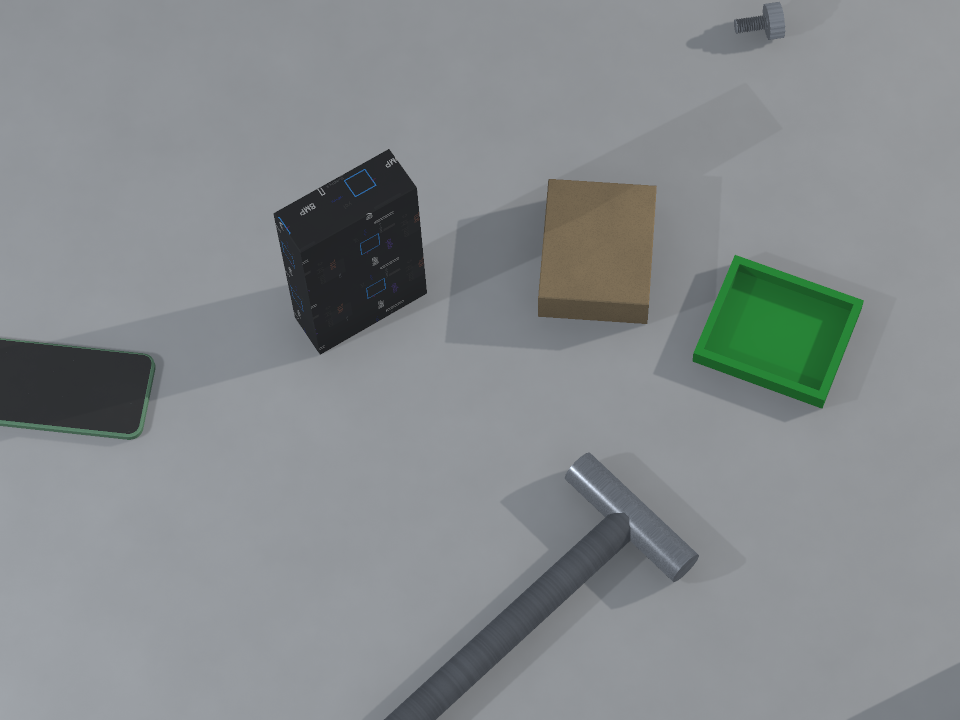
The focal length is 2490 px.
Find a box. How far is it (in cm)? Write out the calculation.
Location: (597, 251)
Endpoints: (592, 319), (601, 182)
Apparent span = √((601 - 592)² + (319 - 182)²) = 137 px
True span ≈ 10.6 cm
Distance = focal length × true span / apparent span = 2490 × 10.6 / 137 = 192.7 cm
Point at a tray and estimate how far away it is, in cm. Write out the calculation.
Location: (778, 331)
Endpoints: (713, 307), (843, 354)
Apparent span = √((843 - 713)² + (354 - 307)²) = 138 px
True span ≈ 10.2 cm
Distance = focal length × true span / apparent span = 2490 × 10.2 / 138 = 184.0 cm
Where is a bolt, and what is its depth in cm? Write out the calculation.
Location: (765, 22)
Endpoints: (734, 26), (784, 19)
Apparent span = √((784 - 734)² + (26 - 19)²) = 50 px
True span ≈ 4.0 cm
Distance = focal length × true span / apparent span = 2490 × 4.0 / 50 = 199.2 cm
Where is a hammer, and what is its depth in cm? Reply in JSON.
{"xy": [556, 585], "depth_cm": 176.1}
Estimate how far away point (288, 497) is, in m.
1.821
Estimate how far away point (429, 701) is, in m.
1.727
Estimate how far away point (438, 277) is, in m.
1.895
